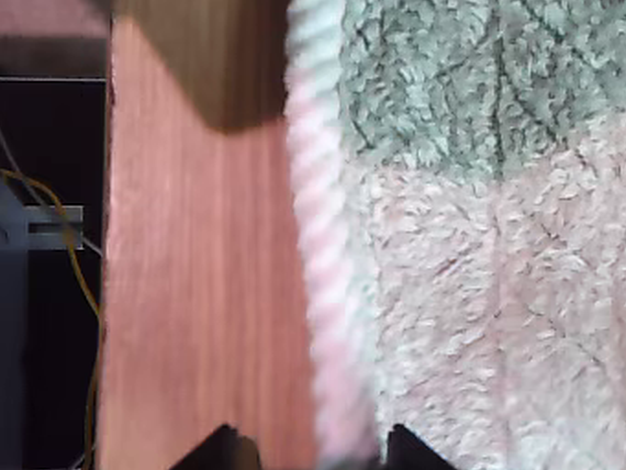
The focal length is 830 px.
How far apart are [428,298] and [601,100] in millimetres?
48

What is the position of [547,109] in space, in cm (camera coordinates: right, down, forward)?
(4.2, -2.3, 15.2)

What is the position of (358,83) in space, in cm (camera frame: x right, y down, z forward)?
(0.8, -2.7, 15.2)

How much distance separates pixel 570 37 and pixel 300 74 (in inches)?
1.96

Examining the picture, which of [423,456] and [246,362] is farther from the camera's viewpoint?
[246,362]

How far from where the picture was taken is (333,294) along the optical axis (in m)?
0.14

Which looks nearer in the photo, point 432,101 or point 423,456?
point 423,456

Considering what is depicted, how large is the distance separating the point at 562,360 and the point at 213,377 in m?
0.06

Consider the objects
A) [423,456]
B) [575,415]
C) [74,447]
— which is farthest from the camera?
[74,447]

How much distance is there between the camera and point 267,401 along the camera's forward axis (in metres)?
0.14

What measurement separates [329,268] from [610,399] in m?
0.05

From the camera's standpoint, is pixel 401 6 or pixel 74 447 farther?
pixel 74 447

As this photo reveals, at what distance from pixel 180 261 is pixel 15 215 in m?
0.59

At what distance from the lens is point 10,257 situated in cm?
67.8

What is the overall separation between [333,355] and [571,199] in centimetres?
5.2

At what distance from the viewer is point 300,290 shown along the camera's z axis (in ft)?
0.48

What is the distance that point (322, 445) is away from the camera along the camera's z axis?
135 mm

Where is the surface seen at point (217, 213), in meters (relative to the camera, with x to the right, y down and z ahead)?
(-0.017, -0.004, 0.149)

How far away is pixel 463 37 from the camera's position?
0.15 meters

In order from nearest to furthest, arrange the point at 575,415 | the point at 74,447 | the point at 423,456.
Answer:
the point at 423,456 → the point at 575,415 → the point at 74,447

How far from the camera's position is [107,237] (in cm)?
14.7

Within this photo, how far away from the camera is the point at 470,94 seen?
0.15 meters

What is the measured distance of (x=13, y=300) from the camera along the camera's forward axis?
2.238ft
